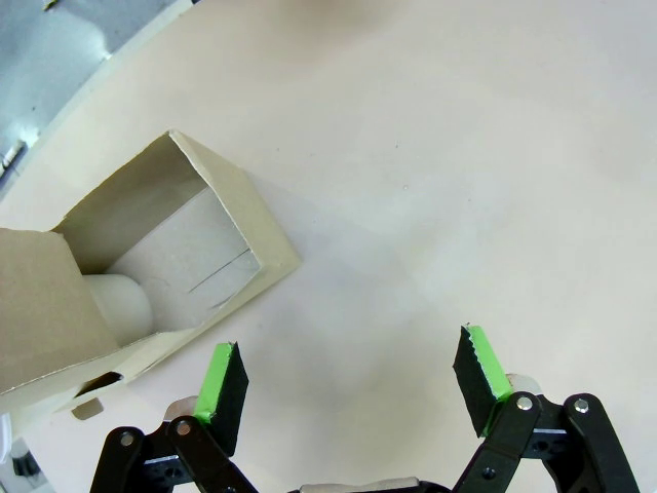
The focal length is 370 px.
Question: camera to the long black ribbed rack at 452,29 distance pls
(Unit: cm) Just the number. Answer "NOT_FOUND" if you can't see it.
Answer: NOT_FOUND

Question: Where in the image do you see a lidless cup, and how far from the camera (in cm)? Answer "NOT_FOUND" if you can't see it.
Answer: NOT_FOUND

